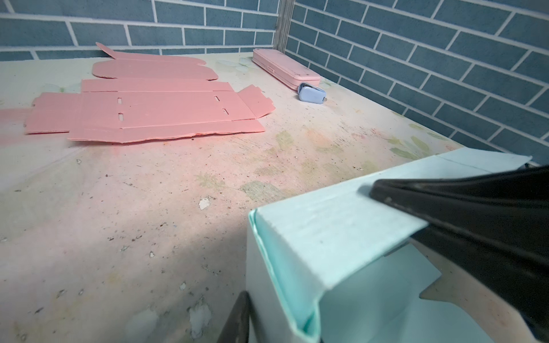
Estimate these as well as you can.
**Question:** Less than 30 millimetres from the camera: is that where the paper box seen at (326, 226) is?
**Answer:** no

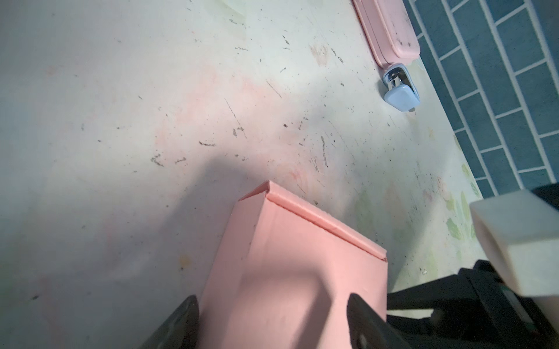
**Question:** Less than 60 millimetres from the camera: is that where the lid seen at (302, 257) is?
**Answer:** no

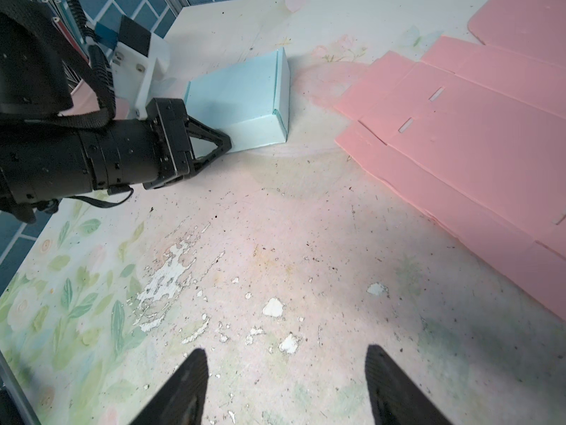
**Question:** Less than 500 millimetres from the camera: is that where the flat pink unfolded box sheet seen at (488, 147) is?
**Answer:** yes

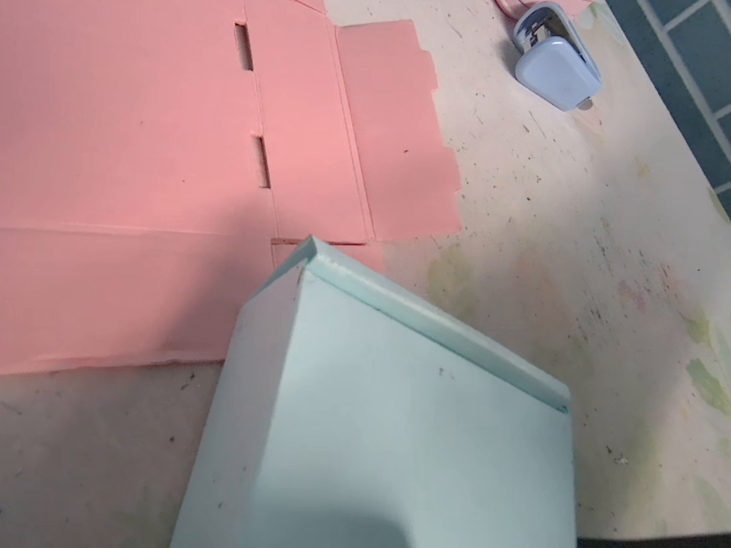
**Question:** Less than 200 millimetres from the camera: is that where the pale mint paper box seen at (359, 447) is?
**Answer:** yes

